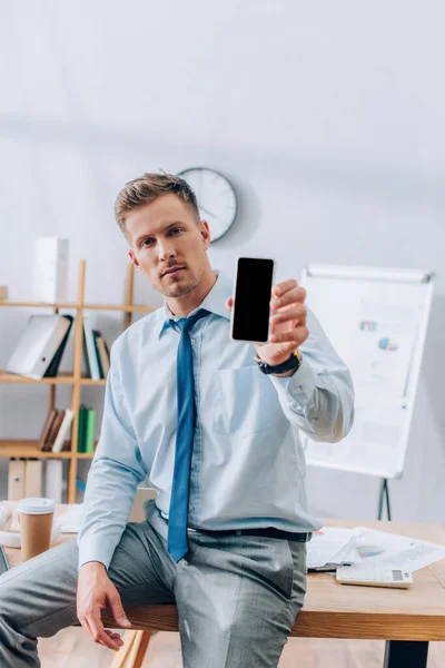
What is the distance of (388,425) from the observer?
304 cm

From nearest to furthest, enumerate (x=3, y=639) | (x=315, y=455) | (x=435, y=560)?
(x=3, y=639), (x=435, y=560), (x=315, y=455)

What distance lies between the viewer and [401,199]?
141 inches

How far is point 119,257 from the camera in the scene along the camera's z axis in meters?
3.62

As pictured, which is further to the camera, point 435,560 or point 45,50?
point 45,50

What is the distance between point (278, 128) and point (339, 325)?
1068 millimetres

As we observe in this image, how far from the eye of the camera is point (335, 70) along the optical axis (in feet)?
11.7

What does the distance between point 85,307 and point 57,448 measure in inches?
25.4

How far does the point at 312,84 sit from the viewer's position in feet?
11.7

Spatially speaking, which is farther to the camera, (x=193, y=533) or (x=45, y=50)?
(x=45, y=50)

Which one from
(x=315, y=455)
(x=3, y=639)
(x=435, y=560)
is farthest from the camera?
(x=315, y=455)

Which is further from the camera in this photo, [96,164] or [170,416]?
[96,164]

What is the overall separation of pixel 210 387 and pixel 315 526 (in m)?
0.34

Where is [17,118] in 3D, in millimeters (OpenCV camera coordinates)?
(-989, -1038, 3594)

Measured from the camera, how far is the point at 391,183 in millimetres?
3594

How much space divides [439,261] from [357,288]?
0.64 metres

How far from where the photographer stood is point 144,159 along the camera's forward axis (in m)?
3.62

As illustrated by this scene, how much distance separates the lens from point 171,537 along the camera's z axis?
145 cm

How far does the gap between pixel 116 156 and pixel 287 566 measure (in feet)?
8.73

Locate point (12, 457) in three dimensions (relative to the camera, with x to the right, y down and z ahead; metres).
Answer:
(-0.95, 0.56, 3.38)

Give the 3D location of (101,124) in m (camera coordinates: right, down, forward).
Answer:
(-0.58, -1.01, 3.60)

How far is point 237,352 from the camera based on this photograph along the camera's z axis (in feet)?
5.02

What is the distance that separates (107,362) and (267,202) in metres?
1.09
